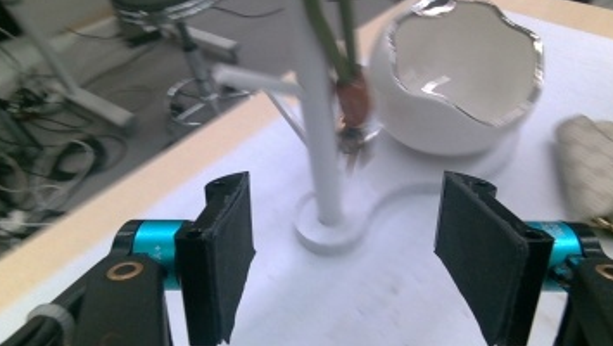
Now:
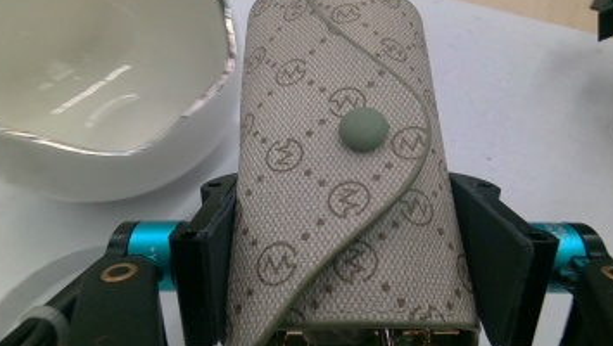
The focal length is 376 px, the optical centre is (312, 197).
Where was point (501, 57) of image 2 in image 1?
out of view
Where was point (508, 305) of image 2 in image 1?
on the gripper
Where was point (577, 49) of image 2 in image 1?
out of view
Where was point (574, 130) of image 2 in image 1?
out of view
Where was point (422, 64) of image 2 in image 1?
out of view
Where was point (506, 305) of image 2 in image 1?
on the gripper
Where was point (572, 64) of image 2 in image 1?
out of view
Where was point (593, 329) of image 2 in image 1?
on the gripper
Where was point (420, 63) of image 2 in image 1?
out of view
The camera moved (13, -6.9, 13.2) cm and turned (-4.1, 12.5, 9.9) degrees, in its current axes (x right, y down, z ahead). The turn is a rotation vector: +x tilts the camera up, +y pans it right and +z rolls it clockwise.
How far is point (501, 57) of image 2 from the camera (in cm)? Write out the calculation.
Same point in image 1: out of view, so can't triangulate
Depth: about 29.1 cm
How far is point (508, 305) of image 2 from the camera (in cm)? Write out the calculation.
Same point in image 1: it moves with the camera, so can't triangulate
Depth: about 7.3 cm
